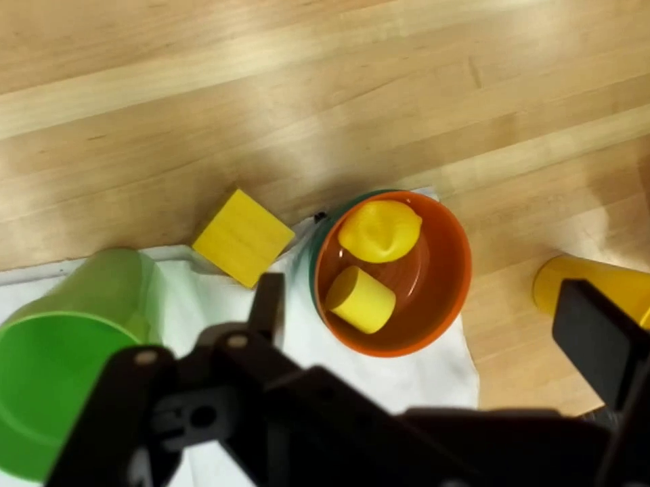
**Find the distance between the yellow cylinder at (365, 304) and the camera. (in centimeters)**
36.0 centimeters.

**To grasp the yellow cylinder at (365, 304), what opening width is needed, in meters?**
0.050 meters.

